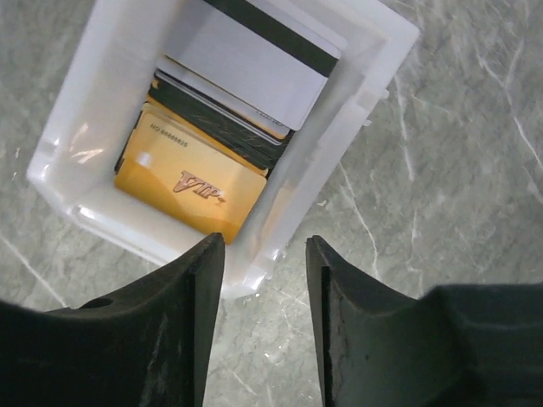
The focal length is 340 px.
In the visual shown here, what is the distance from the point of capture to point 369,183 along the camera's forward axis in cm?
23.7

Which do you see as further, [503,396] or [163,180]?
[163,180]

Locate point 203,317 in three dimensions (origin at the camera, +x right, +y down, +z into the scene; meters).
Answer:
(-0.021, 0.036, 0.108)

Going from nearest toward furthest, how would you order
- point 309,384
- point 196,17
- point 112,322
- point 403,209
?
point 112,322 → point 196,17 → point 403,209 → point 309,384

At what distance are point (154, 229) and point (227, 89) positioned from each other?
96 mm

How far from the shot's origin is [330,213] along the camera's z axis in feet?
0.796

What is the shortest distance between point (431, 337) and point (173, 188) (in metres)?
0.204

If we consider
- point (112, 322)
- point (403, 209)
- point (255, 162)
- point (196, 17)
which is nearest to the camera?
point (112, 322)

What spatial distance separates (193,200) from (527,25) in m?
0.239

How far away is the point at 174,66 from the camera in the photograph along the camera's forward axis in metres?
0.195

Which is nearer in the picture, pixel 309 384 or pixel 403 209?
pixel 403 209

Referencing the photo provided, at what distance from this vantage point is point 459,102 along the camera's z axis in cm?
22.1

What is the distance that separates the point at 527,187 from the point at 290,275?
0.601 feet

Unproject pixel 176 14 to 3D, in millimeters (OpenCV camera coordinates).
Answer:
(-51, -102, 182)

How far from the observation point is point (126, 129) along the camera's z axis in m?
0.206

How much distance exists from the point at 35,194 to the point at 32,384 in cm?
24.3

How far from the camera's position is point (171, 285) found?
9.2 cm

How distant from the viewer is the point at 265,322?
10.54 inches

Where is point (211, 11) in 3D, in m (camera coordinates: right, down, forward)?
(-0.033, -0.104, 0.183)

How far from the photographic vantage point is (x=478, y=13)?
20.6cm

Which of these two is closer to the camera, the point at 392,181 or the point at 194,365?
the point at 194,365

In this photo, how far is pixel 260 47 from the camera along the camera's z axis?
0.189 m

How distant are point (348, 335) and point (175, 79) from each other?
0.182 metres
